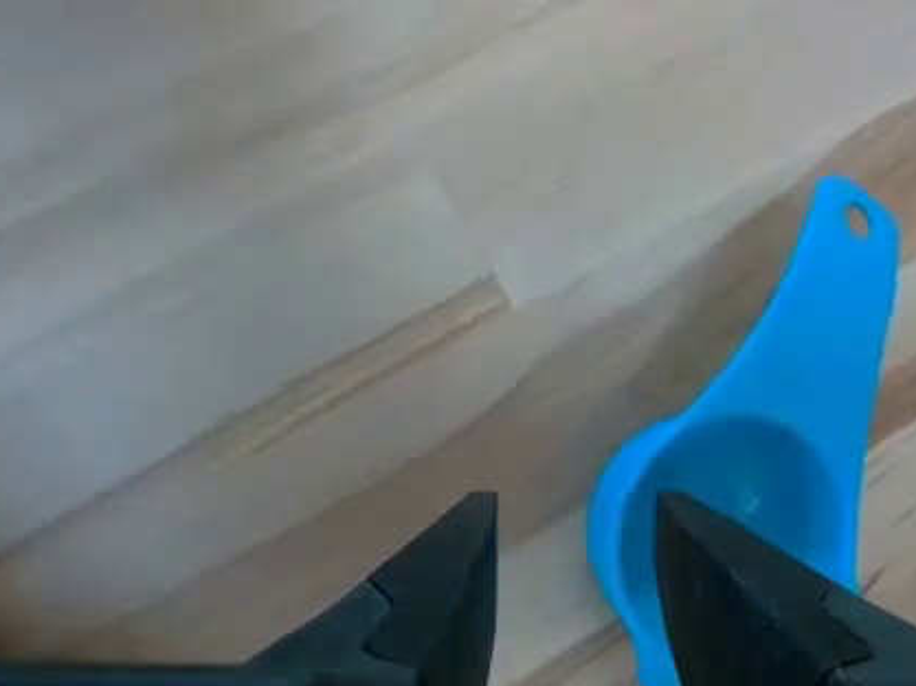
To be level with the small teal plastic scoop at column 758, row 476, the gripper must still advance 2.8 inches.
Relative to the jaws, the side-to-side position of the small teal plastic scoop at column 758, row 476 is 2.0 inches to the right.
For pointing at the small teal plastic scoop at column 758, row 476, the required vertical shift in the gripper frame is down.
